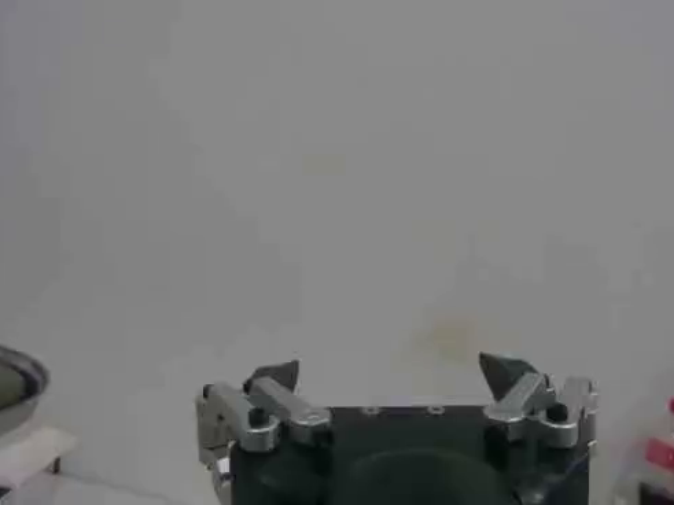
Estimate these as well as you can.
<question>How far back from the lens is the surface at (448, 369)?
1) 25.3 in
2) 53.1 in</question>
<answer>1) 25.3 in</answer>
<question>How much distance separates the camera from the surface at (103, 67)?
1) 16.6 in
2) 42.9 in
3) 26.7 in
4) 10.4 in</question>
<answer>3) 26.7 in</answer>
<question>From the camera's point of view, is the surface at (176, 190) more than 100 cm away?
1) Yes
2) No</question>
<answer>2) No</answer>
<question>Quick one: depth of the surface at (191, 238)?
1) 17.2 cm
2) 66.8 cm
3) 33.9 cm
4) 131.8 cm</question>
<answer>2) 66.8 cm</answer>
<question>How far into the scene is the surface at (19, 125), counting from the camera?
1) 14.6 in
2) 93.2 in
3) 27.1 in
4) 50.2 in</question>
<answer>3) 27.1 in</answer>
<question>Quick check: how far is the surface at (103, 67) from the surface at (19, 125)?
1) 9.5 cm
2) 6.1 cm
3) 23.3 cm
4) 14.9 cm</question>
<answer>4) 14.9 cm</answer>
